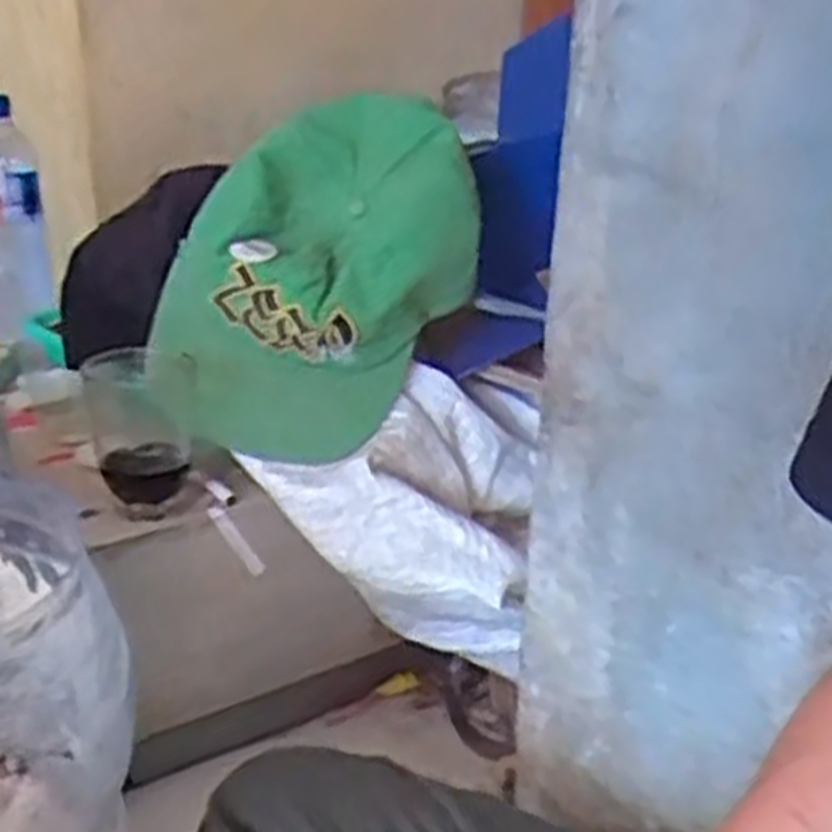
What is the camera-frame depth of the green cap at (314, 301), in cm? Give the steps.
Edges: (434, 103), (203, 439)
True size parallel to the image plane ~ 27.9 cm
Apparent size = sqrt((434 - 203)**2 + (439 - 103)**2) = 408 px
Focal length ~ 1150 px
Distance from the camera = focal length * true size / apparent size = 1150 * 27.9 / 408 = 78.6 cm
